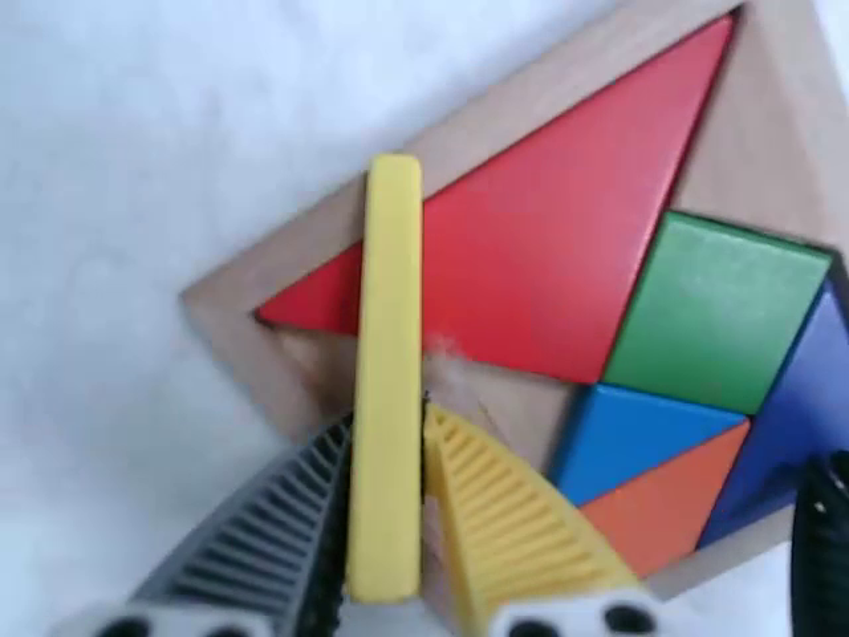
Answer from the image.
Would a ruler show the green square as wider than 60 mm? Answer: No
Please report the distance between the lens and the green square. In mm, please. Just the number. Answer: 113
